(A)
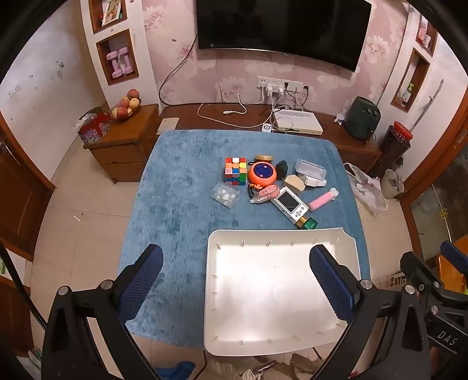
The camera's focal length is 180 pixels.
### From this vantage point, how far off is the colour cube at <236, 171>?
around 44.9 centimeters

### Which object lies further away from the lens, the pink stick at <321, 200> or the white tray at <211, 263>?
the pink stick

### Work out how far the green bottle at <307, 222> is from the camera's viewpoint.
around 39.8 centimeters

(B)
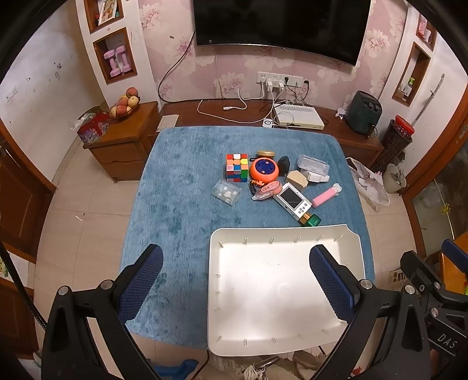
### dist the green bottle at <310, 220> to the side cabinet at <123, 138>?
around 103.2 centimeters

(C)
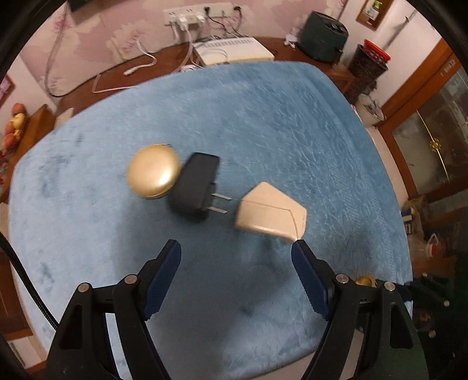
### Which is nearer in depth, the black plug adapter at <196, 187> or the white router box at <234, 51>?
the black plug adapter

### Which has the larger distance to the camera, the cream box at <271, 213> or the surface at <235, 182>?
the surface at <235, 182>

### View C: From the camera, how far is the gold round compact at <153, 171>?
around 15.2 centimeters

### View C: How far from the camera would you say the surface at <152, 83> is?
around 19.9 centimeters

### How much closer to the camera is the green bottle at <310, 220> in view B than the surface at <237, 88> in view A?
73.9 centimeters

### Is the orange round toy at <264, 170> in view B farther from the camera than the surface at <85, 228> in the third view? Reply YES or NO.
YES

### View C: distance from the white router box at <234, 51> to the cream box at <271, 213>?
around 78.1 centimeters

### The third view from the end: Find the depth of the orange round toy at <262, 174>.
around 47.0 centimeters

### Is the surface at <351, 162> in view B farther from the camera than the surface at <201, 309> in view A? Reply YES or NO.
YES

